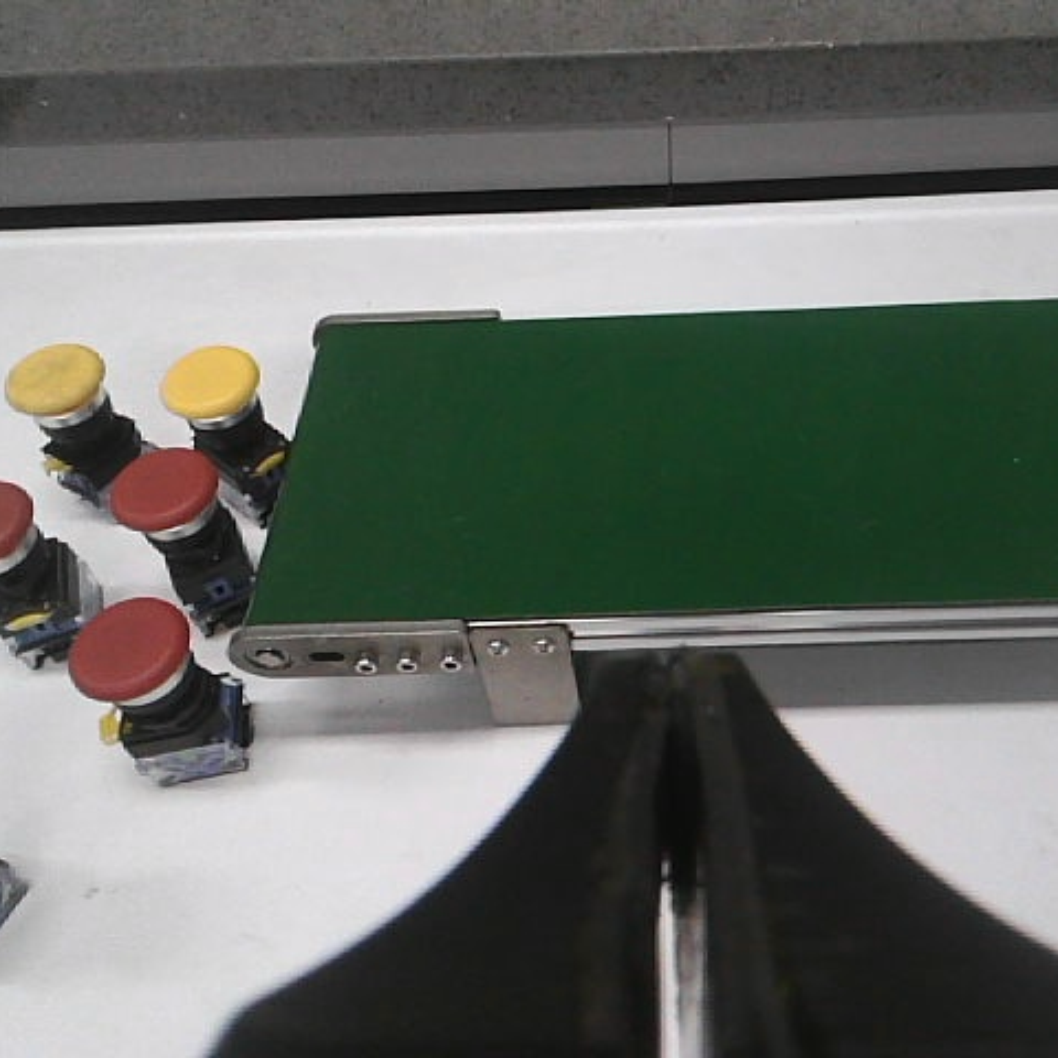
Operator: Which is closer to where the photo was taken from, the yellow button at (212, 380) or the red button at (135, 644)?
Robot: The red button.
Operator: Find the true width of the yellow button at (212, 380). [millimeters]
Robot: 37mm.
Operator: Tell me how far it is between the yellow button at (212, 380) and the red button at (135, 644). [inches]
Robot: 4.8in.
